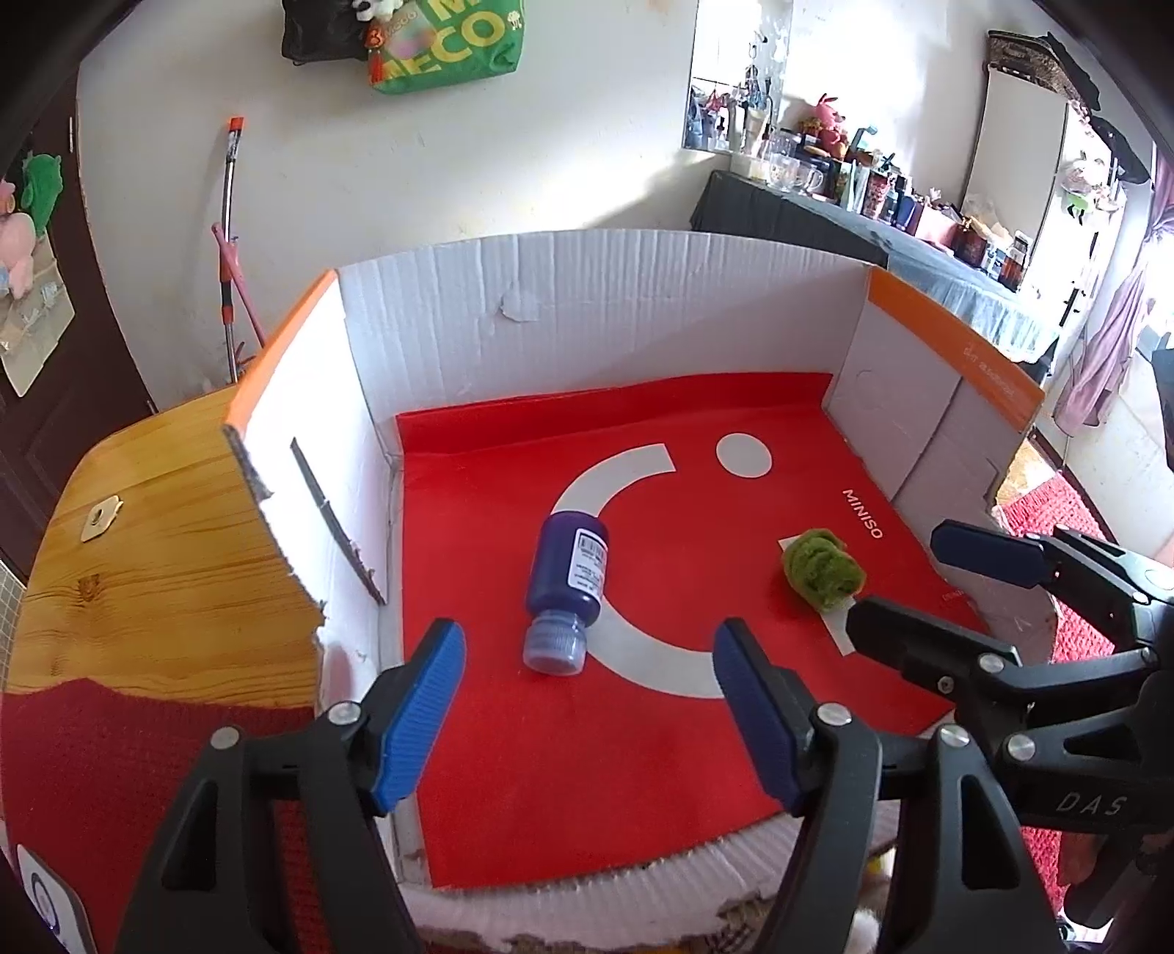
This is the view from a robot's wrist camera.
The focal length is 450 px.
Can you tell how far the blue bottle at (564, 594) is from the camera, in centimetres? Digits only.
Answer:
14.9
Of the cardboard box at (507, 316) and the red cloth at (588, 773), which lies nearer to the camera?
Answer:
red cloth
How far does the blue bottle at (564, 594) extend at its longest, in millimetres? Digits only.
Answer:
60
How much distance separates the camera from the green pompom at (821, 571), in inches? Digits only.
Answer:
6.5
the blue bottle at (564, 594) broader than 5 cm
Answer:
no
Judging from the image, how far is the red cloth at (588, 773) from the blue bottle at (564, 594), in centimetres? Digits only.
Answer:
6.2
